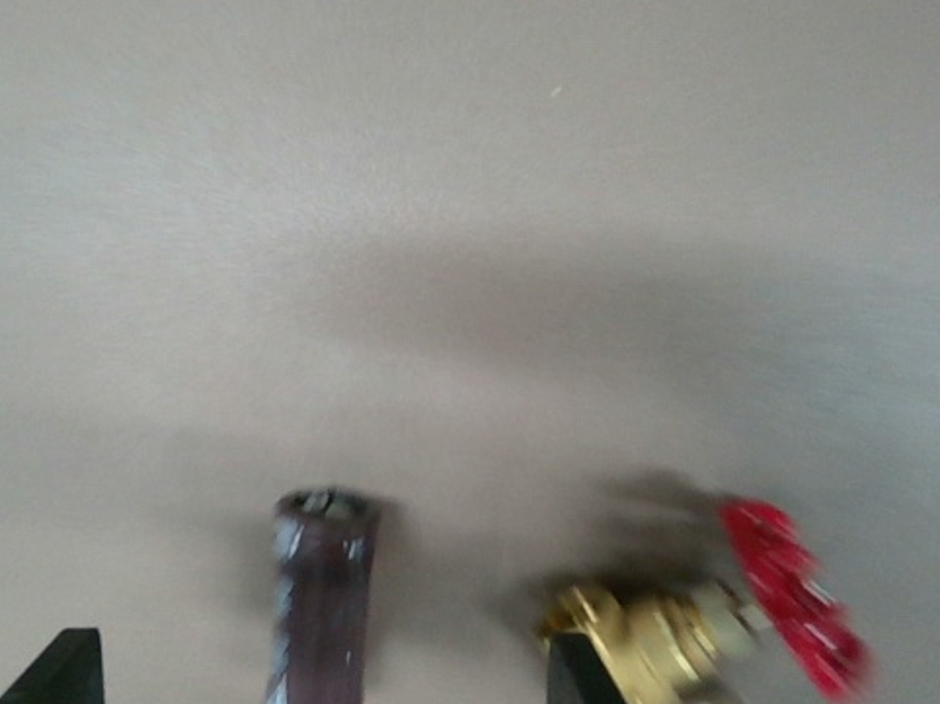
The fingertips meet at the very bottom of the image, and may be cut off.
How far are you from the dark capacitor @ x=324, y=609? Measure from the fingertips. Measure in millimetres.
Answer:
39 millimeters
